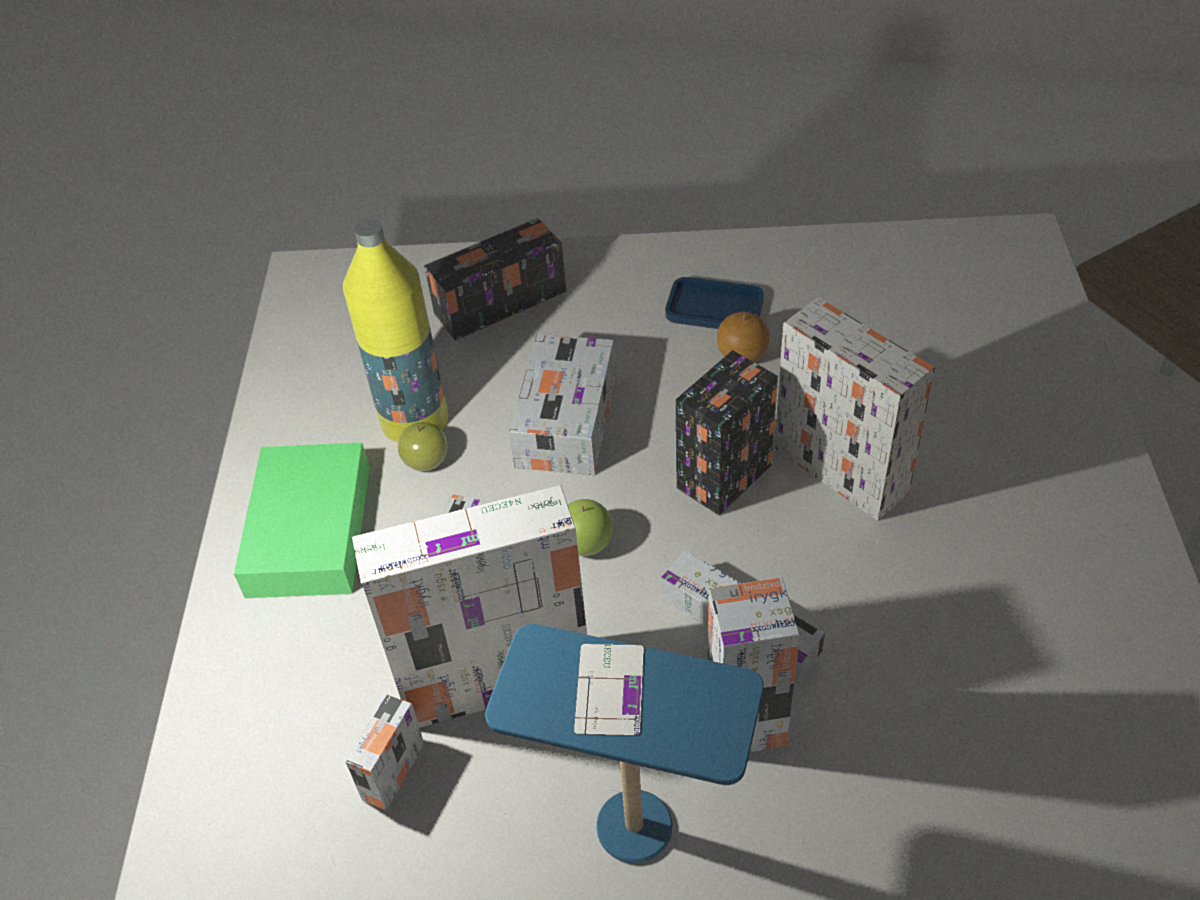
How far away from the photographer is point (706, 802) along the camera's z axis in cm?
126.6

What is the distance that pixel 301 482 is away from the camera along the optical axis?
150.6cm

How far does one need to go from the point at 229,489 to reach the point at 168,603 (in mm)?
976

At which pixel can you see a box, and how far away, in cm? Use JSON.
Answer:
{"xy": [759, 645], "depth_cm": 114.7}

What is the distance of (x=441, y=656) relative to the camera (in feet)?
4.111

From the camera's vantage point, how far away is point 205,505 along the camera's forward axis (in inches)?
102.18

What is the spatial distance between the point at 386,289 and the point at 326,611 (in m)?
0.370

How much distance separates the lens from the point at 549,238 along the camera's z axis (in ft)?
5.628

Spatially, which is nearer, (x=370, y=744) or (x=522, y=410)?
(x=370, y=744)

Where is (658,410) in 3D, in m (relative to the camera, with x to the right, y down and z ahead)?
(0.074, -0.050, 1.619)

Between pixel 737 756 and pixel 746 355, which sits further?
pixel 746 355

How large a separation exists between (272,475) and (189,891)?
19.20 inches

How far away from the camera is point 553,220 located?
3.140 meters

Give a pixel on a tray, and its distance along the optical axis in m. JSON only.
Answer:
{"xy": [710, 301], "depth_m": 1.743}

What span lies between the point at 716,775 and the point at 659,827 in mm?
255

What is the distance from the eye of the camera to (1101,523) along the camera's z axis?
4.807 ft

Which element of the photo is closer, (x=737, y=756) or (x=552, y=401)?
(x=737, y=756)

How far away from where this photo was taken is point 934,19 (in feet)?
11.160

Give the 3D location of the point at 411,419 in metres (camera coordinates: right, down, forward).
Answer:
(-0.233, -0.038, 1.569)
